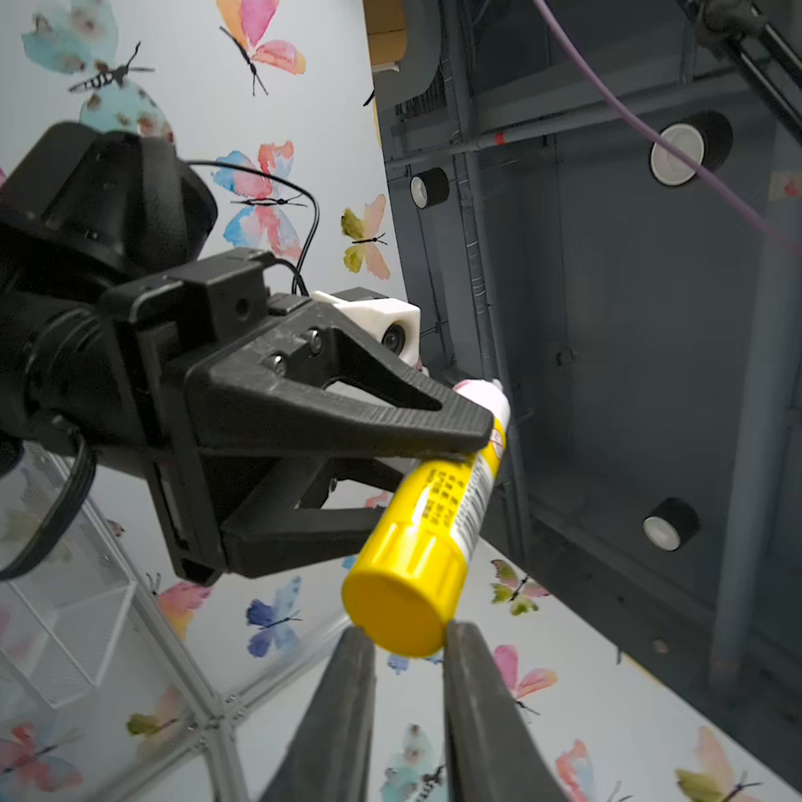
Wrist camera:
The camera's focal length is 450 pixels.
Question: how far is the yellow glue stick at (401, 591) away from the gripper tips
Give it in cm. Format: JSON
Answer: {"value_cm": 1.5}

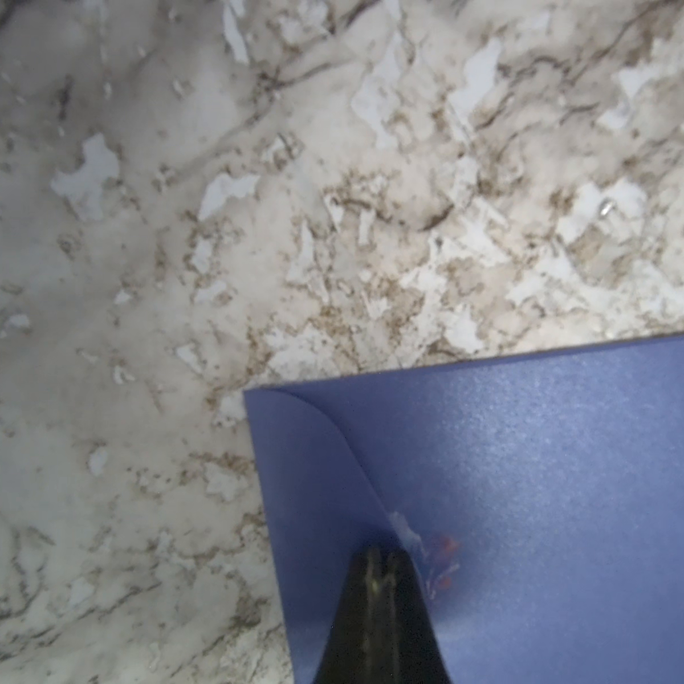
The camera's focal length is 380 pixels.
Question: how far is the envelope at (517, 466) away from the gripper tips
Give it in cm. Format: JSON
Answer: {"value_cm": 4.2}

